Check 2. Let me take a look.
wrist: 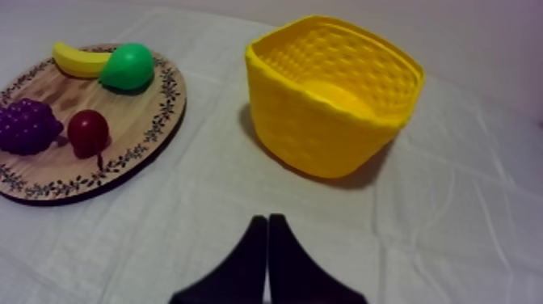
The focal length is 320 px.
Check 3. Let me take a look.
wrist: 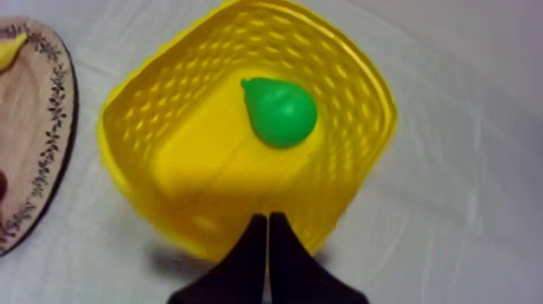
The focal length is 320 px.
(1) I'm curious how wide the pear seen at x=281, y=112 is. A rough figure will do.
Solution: 6 cm
